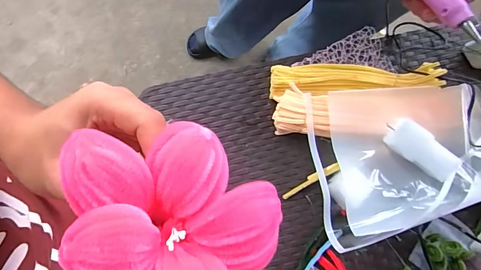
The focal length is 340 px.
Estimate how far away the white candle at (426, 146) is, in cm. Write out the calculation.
Endpoints: (387, 125), (455, 171)
Physical size ≈ 12.6 cm
Size in pixels = sqrt((455 - 387)^2 + (171 - 125)^2) = 82 px
Depth = focal length * physical size / size in pixels = 340 * 12.6 / 82 = 52.2 cm
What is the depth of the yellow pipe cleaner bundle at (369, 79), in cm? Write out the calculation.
Endpoints: (269, 82), (445, 73)
Physical size ≈ 31.7 cm
Size in pixels = sqrt((445 - 269)^2 + (82 - 73)^2) = 176 px
Depth = focal length * physical size / size in pixels = 340 * 31.7 / 176 = 61.2 cm
